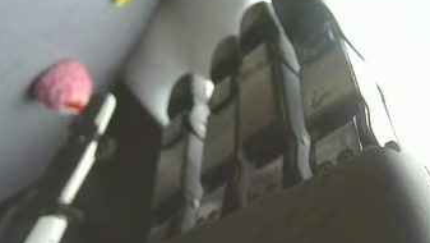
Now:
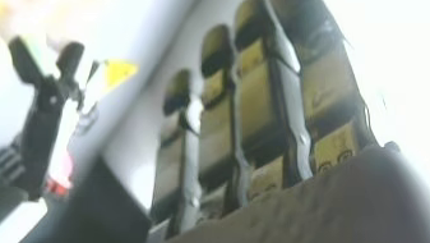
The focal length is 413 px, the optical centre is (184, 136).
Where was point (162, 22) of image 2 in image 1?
out of view
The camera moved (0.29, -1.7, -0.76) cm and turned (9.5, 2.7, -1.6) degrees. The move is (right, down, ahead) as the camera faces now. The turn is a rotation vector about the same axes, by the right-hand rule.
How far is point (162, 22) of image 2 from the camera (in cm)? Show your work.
In image 1: out of view, so can't triangulate
Depth by eye ≈ 39.6 cm
